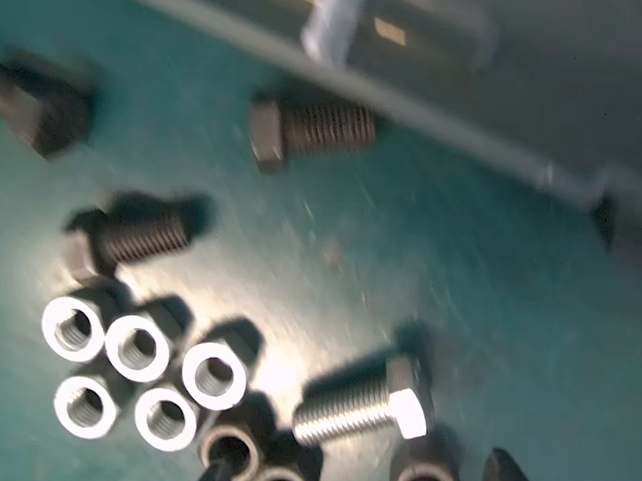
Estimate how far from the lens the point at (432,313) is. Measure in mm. 170
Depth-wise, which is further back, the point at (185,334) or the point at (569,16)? point at (185,334)
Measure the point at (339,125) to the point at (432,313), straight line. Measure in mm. 72
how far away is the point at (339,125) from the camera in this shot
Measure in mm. 151
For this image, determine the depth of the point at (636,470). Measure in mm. 168
